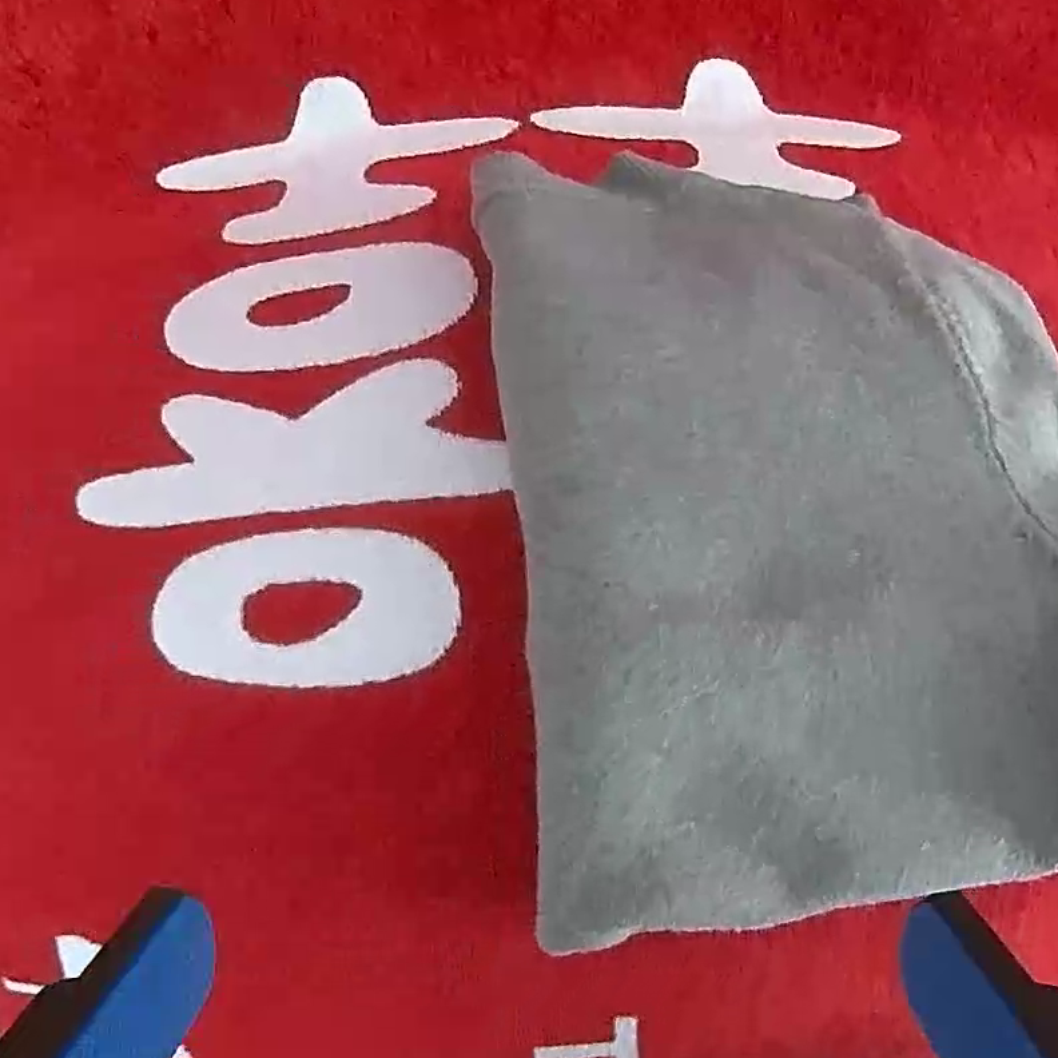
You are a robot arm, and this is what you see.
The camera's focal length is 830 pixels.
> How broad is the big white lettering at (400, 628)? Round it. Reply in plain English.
For the big white lettering at (400, 628), the width is 6 cm.
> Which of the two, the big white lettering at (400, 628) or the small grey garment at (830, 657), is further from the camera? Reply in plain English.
Between the big white lettering at (400, 628) and the small grey garment at (830, 657), the one lying at greater depth is the big white lettering.
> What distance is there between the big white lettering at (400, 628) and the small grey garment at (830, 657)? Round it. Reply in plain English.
The Euclidean distance from the big white lettering at (400, 628) to the small grey garment at (830, 657) measures 15 cm.
